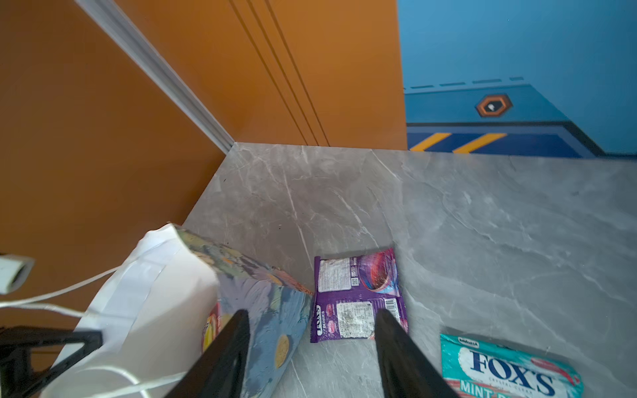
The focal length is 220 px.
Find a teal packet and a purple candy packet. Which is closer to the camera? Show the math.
Teal packet: at (485, 369), depth ≈ 27.7 cm
Purple candy packet: at (357, 286), depth ≈ 38.5 cm
Depths: 27.7 < 38.5
Closer to the camera: teal packet
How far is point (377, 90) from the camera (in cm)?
42.3
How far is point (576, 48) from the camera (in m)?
0.27
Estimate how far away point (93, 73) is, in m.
0.52
